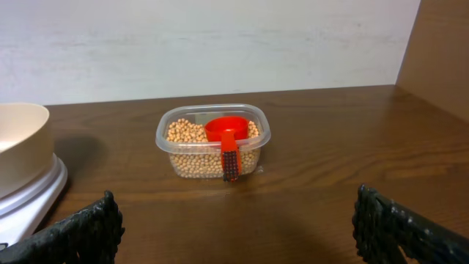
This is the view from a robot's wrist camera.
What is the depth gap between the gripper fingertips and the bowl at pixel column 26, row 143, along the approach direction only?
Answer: roughly 15.9 centimetres
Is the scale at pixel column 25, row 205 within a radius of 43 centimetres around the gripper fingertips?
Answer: yes
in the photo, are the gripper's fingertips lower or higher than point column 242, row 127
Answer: lower
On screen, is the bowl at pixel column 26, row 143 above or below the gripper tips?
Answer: above
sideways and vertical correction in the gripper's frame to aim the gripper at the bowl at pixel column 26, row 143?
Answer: left: 23.0 centimetres / down: 5.0 centimetres
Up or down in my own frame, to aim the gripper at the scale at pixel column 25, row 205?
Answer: down
